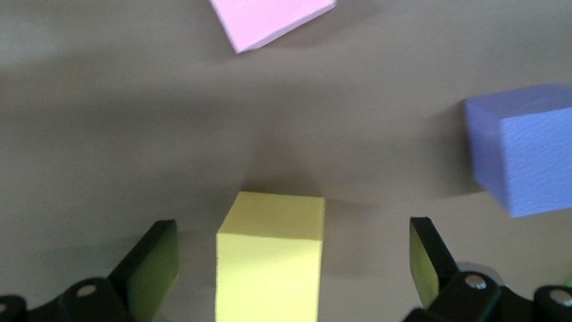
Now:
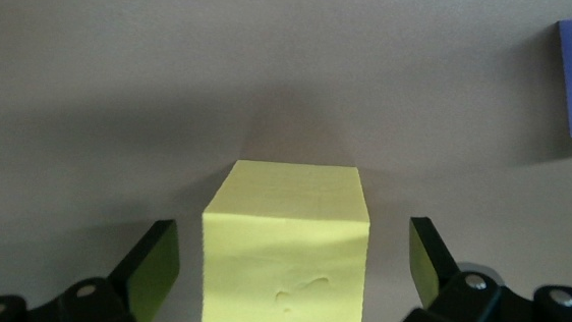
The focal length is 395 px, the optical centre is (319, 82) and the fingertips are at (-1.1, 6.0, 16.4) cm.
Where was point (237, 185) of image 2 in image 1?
[239, 212]
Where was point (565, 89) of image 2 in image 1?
[468, 146]
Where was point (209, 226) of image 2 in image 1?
[220, 242]
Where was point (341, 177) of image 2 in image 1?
[311, 206]
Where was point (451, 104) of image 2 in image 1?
[390, 154]
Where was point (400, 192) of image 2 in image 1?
[354, 215]
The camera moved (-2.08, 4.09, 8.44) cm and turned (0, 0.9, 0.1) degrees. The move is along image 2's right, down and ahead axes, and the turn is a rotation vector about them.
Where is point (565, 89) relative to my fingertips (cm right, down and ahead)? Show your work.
In image 1: (468, 146)
Lens distortion: small
With the camera's turn undone = (468, 146) rotated by (0, -0.9, -0.1) degrees = (461, 145)
Disparity in x = 461 - 565 = -104 px
Pixels from centre = 461 - 319 = 142 px
Depth = (focal length * move right - pixels from centre * move ahead) / disparity = (395 * (-2.08) - 142 * 8.44) / (-104) = (-821.6 - 1198.48) / (-104) = -2020.08 / (-104) = 19.4 cm
Right of the camera = (x - centre x) * depth / focal length = (565 - 319) * 19.4 / 395 = 12.1 cm
Down from the camera = (y - centre y) * depth / focal length = (89 - 82) * 19.4 / 395 = 0.3 cm
From the fingertips = (right, down, depth) - fingertips = (12.1, 0.3, 19.4) - (-1.1, 6.0, 16.4) = (13.2, -5.7, 3.0) cm
Would the fingertips close on that exact spot? no
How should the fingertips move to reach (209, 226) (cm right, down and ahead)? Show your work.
In image 1: (220, 242)
Lens distortion: small
With the camera's turn undone = (220, 242) rotated by (0, -0.9, -0.1) degrees = (214, 243)
Disparity in y = 243 - 226 = 17 px
Pixels from centre = 243 - 82 = 161 px
Depth = (focal length * move down - pixels from centre * move ahead) / disparity = (395 * 4.09 - 161 * 8.44) / 17 = (1615.55 - 1358.84) / 17 = 256.71 / 17 = 15.1 cm
Right of the camera = (x - centre x) * depth / focal length = (209 - 319) * 15.1 / 395 = -4.2 cm
Down from the camera = (y - centre y) * depth / focal length = (226 - 82) * 15.1 / 395 = 5.5 cm
From the fingertips = (right, down, depth) - fingertips = (-4.2, 5.5, 15.1) - (-1.1, 6.0, 16.4) = (-3.1, -0.5, -1.3) cm
Would the fingertips close on that exact spot? maybe
